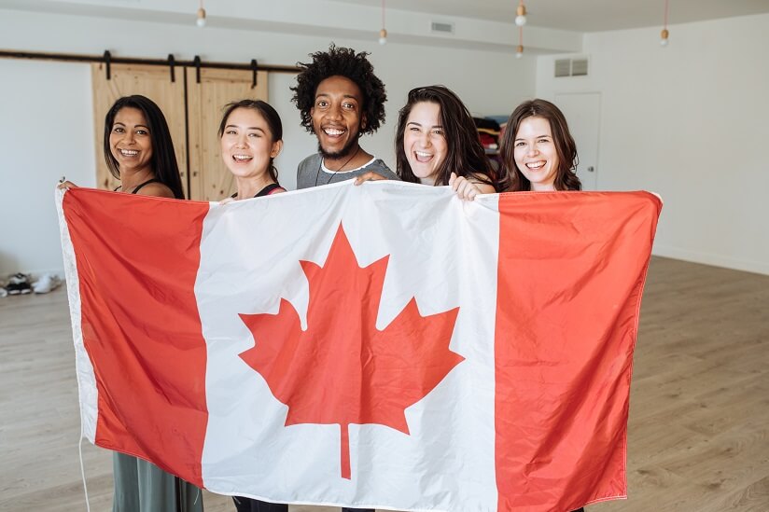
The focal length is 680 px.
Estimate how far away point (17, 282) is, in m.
6.012
